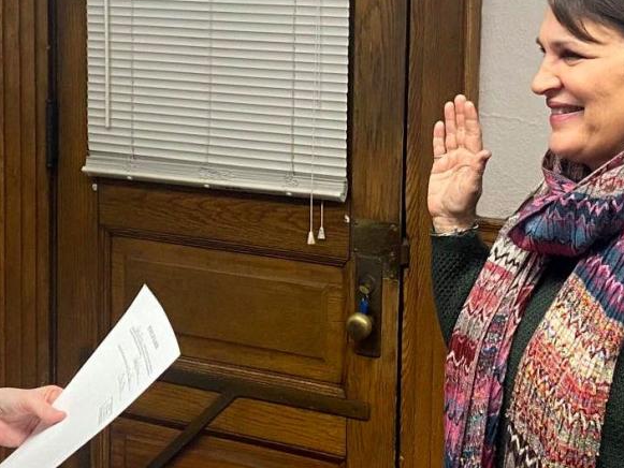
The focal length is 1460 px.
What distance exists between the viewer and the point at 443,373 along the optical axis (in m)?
2.87

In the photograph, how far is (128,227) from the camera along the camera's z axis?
3.21 meters

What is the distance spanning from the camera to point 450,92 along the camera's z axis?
280cm

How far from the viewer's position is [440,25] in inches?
110

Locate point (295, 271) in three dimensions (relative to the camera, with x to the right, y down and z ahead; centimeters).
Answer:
(-3, 8, 304)

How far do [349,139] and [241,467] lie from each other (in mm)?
766

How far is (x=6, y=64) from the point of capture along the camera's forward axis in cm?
323

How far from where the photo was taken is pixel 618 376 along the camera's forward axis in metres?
1.65

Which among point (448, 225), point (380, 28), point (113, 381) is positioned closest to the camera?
point (113, 381)

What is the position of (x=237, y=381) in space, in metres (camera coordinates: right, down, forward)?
(-0.16, 0.32, 3.13)

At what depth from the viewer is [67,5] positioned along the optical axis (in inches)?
126

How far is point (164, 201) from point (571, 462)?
164 centimetres

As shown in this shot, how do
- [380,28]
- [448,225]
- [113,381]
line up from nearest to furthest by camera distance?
[113,381], [448,225], [380,28]

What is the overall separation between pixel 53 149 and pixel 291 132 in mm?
608

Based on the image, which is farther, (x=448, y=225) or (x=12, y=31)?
(x=12, y=31)

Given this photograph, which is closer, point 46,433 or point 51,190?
point 46,433

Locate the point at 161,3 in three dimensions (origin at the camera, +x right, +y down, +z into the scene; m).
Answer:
(-0.31, -0.48, 3.06)

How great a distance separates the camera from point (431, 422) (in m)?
2.90

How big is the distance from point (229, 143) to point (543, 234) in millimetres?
1363

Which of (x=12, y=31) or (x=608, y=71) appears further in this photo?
(x=12, y=31)

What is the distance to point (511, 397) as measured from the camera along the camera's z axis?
178 cm

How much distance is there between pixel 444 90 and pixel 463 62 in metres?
0.07

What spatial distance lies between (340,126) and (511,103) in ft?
1.18
